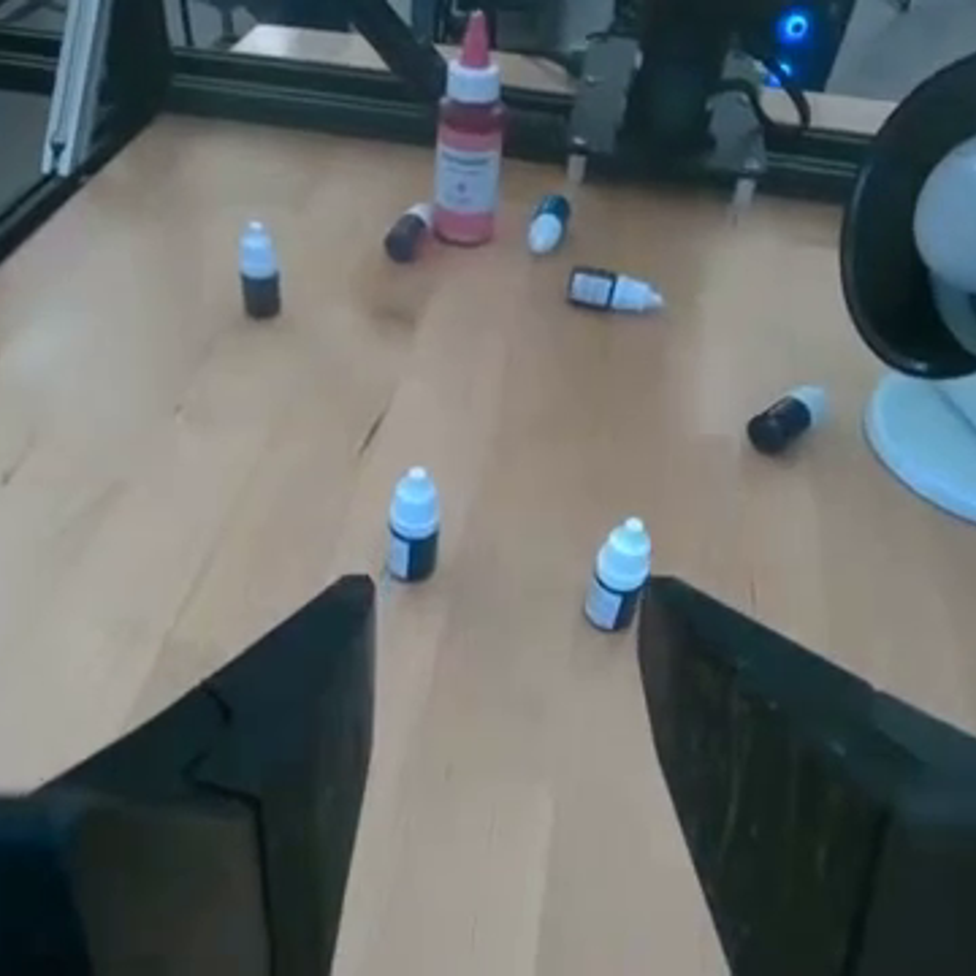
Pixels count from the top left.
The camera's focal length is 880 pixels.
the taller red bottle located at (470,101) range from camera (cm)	45.8
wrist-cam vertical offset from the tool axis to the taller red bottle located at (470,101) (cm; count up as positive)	8.2
